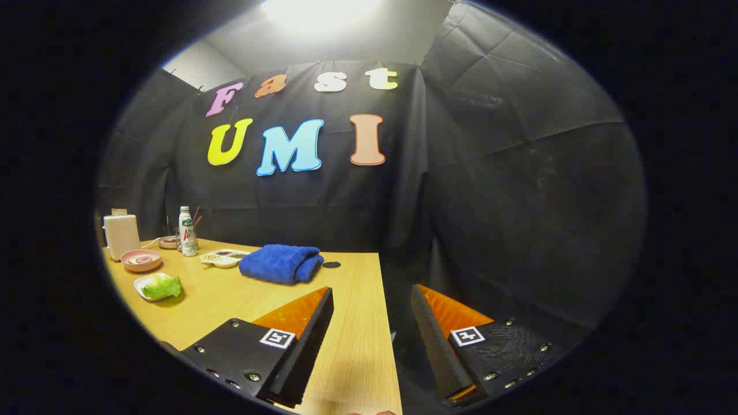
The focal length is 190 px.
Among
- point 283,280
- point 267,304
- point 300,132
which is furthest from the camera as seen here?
point 300,132

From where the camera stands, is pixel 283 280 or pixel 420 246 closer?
pixel 283 280

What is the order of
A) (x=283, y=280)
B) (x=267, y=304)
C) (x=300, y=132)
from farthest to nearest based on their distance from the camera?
(x=300, y=132), (x=283, y=280), (x=267, y=304)

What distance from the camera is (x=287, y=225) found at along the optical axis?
25.75 inches

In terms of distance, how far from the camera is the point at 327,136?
0.65 meters

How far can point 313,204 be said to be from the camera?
2.157ft

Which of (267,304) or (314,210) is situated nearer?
(267,304)

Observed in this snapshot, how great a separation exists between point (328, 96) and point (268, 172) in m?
0.45

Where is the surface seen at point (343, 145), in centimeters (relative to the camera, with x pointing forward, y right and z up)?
(65.6, -11.5, 29.8)

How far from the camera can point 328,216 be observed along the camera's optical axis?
0.66m

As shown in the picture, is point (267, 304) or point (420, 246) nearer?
point (267, 304)

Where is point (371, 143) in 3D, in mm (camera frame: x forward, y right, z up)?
(658, -10, 305)

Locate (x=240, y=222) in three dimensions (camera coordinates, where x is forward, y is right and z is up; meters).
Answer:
(0.644, -0.558, -0.037)

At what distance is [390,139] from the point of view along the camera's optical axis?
66.8 cm

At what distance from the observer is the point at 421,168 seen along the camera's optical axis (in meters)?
0.68

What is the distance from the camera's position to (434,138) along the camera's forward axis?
660 mm

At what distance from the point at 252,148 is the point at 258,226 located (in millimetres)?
380

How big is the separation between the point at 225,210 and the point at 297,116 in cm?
55.6

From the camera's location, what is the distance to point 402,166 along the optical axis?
0.67m

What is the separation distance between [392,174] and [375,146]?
0.14 metres

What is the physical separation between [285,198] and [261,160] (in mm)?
223

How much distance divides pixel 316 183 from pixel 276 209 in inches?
7.72

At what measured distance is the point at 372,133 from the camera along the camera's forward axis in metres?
0.66
